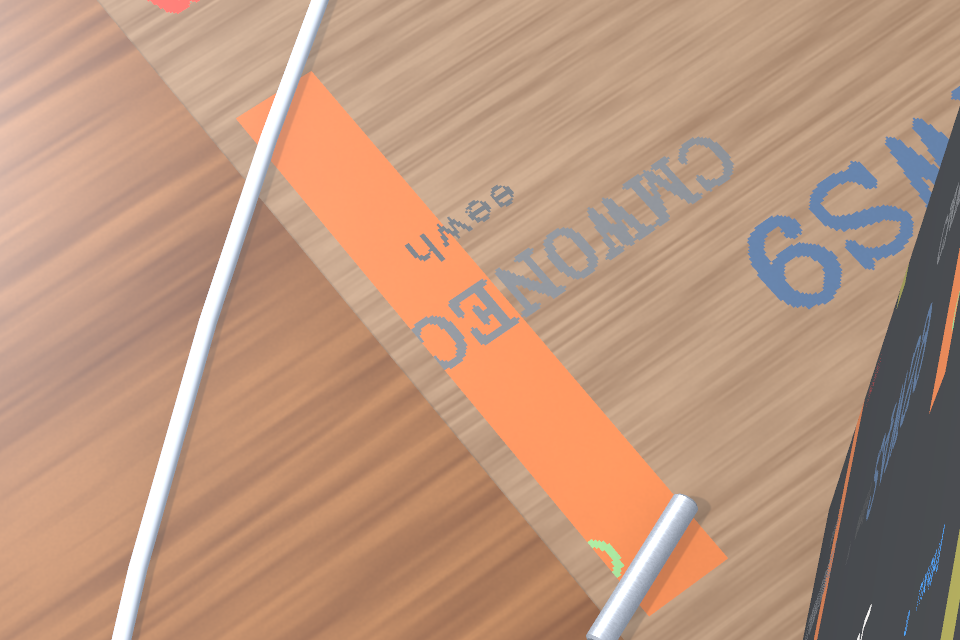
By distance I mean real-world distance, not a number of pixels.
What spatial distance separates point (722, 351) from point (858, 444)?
78 mm

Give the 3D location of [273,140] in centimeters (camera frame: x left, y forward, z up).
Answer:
(4.3, 50.2, 3.7)

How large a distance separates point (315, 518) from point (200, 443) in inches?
1.10

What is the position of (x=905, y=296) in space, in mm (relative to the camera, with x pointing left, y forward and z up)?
(-64, 366, 4)

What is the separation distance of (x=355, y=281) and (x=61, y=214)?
0.063 m

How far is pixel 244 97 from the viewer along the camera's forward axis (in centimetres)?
51.1

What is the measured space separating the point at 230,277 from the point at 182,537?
2.18 inches

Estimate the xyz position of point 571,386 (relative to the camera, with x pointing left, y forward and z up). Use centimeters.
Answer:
(-1.8, 48.0, -1.3)

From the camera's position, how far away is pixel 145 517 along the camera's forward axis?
464mm

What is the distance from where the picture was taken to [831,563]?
0.411 meters

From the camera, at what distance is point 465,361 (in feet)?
1.584

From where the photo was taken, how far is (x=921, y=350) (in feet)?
0.993

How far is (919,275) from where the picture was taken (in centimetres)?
34.2

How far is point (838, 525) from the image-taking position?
416 mm

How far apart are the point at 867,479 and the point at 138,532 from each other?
0.532 feet

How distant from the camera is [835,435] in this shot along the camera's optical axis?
47.5cm

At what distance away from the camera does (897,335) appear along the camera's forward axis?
0.364m

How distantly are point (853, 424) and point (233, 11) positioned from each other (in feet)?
0.523
